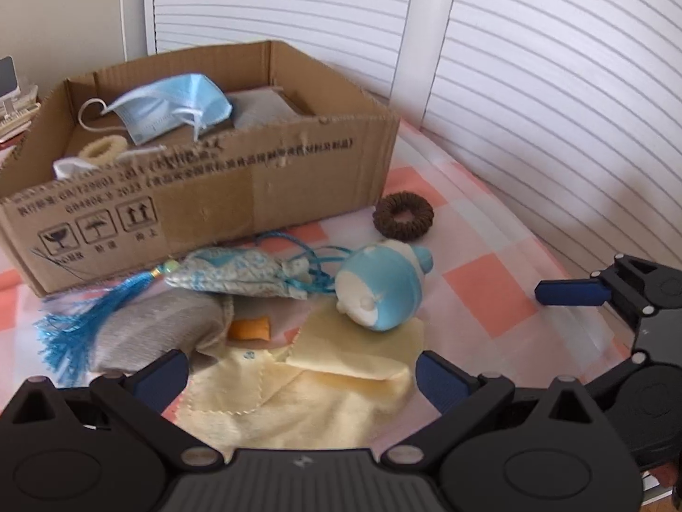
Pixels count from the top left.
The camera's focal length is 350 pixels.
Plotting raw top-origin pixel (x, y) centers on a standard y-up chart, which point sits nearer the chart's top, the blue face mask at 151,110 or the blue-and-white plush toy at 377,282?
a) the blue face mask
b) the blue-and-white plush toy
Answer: b) the blue-and-white plush toy
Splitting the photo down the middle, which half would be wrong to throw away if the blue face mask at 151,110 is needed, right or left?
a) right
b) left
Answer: b) left
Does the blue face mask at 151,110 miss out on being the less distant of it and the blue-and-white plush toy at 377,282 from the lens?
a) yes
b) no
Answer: a) yes
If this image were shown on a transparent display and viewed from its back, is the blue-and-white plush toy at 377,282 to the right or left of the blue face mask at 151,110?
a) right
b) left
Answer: b) left
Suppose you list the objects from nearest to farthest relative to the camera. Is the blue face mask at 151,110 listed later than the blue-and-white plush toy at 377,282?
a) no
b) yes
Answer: b) yes
